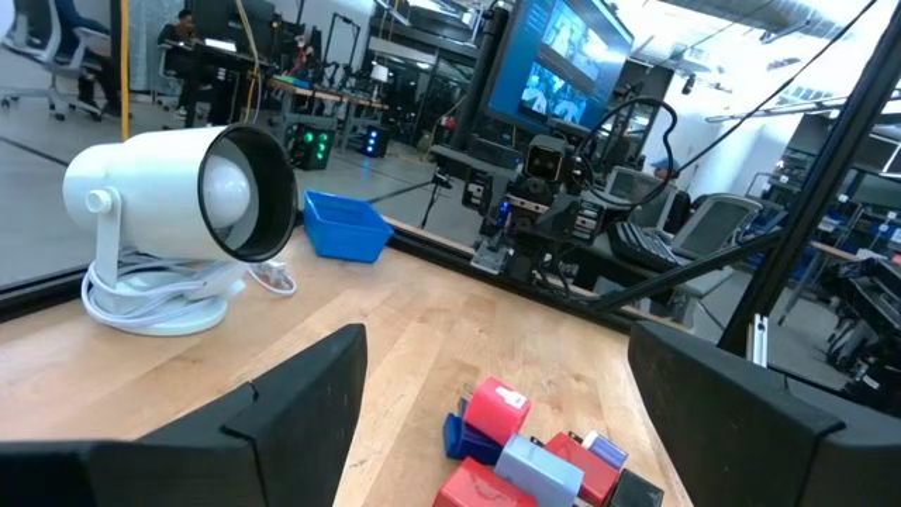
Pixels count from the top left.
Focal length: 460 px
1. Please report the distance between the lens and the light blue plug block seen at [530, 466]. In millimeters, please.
304 millimeters
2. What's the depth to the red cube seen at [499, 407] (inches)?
12.9 inches
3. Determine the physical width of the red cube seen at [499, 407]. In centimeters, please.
4.0 centimeters
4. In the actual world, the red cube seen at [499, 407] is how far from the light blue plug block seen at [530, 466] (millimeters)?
44 millimeters
